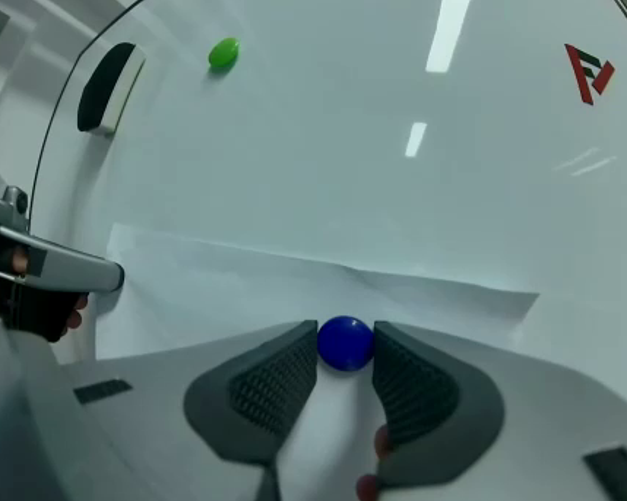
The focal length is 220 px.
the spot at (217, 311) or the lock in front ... Not in this picture
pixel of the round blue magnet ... (345, 342)
